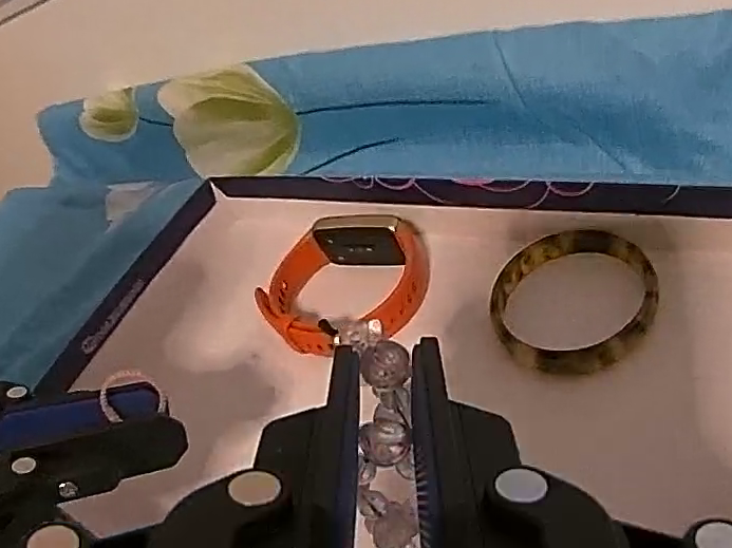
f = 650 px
the orange watch at pixel column 373, row 239 physical width: 7 cm
the orange watch at pixel column 373, row 239 depth: 27 cm
